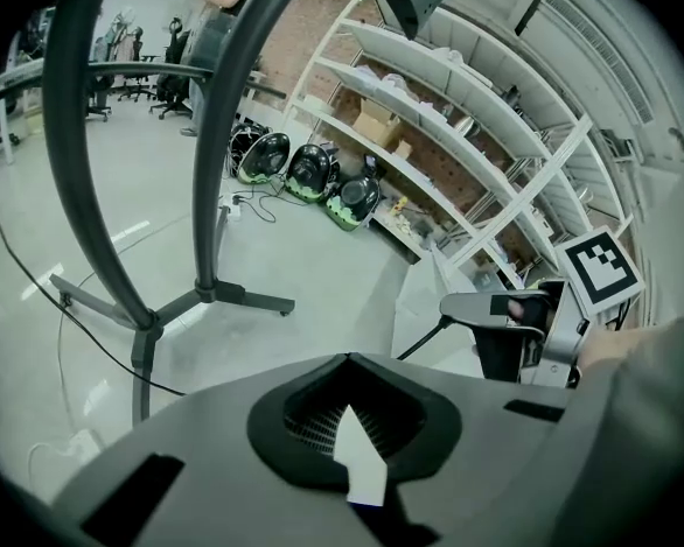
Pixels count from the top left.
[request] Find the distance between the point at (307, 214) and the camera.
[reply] Approx. 1.2 m.
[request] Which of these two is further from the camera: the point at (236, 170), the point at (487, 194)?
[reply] The point at (487, 194).
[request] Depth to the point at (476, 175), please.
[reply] Approx. 1.4 m.
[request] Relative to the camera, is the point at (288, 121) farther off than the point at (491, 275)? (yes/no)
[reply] Yes.
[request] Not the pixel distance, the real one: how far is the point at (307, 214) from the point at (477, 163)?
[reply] Approx. 1.4 m.
